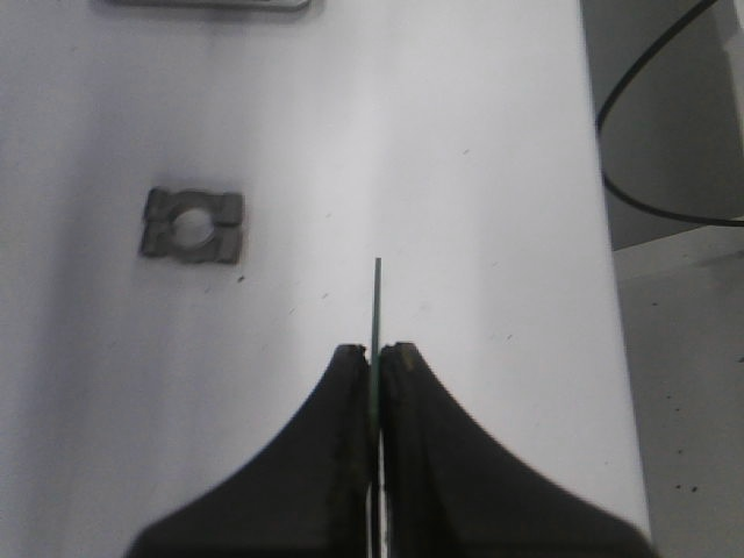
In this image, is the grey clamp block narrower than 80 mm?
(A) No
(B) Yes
B
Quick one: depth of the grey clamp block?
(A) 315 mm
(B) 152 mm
A
